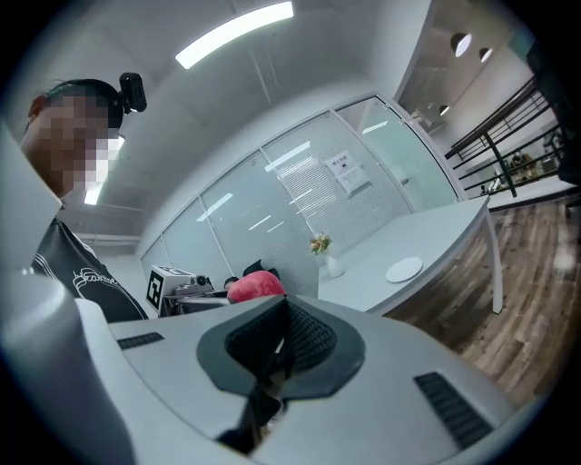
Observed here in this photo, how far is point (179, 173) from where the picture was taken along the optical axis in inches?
76.26

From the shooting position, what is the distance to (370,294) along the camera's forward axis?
47.0 centimetres

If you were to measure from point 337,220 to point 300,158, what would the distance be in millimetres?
863

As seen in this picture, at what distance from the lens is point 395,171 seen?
1.37 m

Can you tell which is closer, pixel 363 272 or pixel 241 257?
pixel 363 272

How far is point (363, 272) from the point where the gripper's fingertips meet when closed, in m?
0.73

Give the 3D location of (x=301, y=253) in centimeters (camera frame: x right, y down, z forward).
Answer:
(12.6, 27.1, 150.8)

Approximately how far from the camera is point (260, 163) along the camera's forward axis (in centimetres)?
164.8

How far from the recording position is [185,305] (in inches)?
6.14

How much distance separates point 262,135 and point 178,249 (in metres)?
2.19

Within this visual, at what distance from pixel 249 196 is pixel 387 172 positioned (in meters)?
1.71

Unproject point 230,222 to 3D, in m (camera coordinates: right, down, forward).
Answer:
(-0.780, -0.098, 1.683)

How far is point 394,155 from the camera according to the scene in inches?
54.41

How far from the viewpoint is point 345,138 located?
1467mm

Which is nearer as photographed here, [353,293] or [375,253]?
[353,293]

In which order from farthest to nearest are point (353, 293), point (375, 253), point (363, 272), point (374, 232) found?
point (374, 232) → point (375, 253) → point (363, 272) → point (353, 293)

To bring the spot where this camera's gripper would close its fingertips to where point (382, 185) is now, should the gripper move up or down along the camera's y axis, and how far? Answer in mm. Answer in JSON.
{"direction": "up", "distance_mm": 560}

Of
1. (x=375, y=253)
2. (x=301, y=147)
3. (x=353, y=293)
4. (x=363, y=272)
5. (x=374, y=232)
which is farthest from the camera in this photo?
(x=301, y=147)

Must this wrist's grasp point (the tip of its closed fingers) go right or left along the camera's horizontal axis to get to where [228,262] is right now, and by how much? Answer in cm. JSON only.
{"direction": "left", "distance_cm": 80.0}

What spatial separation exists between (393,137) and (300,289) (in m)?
2.32

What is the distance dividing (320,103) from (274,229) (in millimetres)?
1958

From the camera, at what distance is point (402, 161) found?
1.36 meters

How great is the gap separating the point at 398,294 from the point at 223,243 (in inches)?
71.24

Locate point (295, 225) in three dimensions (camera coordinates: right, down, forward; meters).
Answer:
(0.056, -0.044, 1.535)

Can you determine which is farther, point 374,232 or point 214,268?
point 214,268

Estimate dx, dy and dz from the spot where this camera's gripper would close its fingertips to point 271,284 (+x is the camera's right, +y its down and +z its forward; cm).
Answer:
(-1.7, 1.7, 5.9)

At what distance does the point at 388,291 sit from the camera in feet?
1.33
